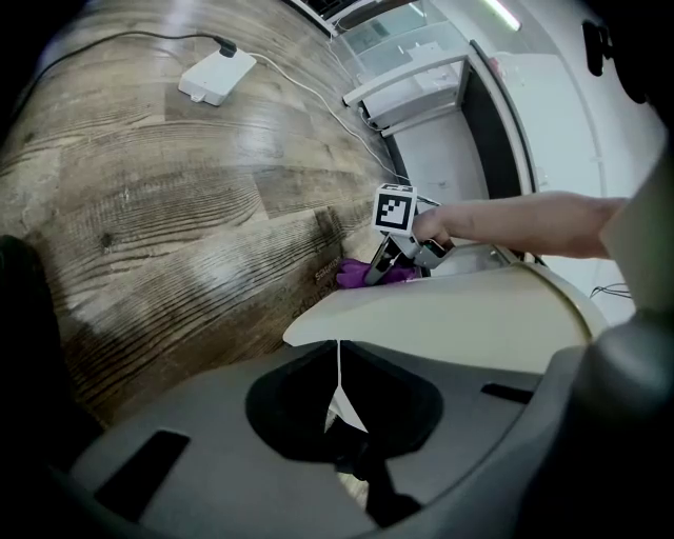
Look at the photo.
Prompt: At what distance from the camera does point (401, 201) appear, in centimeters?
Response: about 22.0 centimeters

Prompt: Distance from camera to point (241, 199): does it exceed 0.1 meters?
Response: yep

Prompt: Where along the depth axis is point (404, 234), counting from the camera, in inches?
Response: about 9.1 inches

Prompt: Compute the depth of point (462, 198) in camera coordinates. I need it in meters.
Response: about 1.082 meters

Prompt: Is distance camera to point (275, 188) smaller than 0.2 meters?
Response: nope

